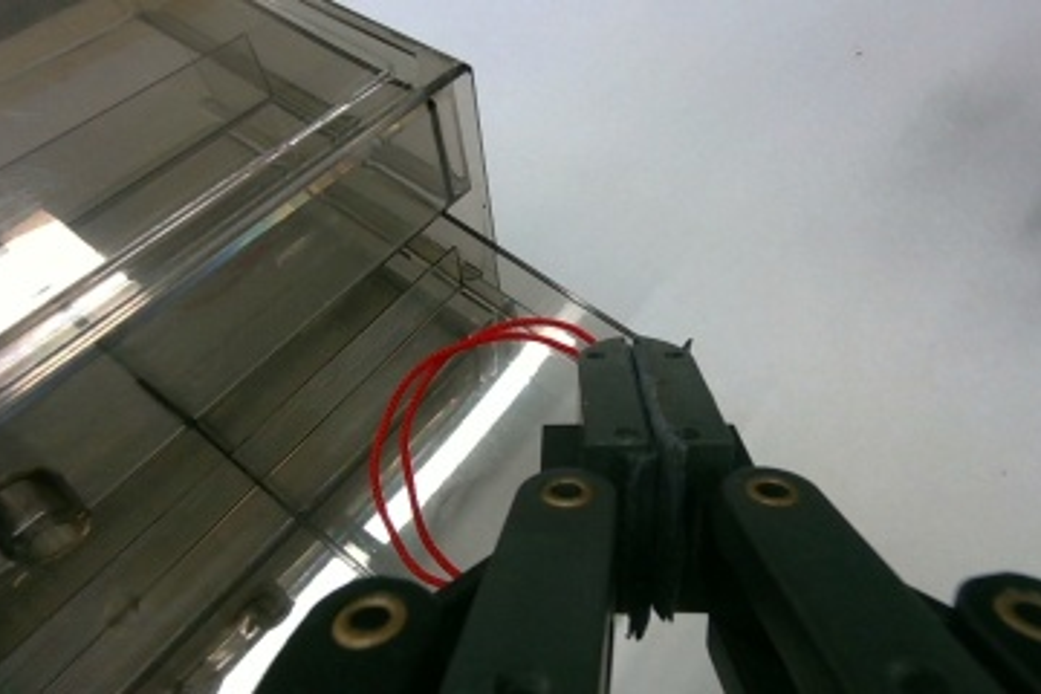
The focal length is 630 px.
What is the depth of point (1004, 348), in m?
0.222
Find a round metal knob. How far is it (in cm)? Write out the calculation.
Location: (24, 516)
Endpoints: (6, 481), (61, 555)
Apparent span = sqrt((61 - 6)^2 + (555 - 481)^2) = 92 px
Physical span: about 1.4 cm
Distance from the camera = focal length * physical span / apparent span = 630 * 1.4 / 92 = 9.6 cm
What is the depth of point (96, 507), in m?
0.115
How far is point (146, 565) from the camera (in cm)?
13.3
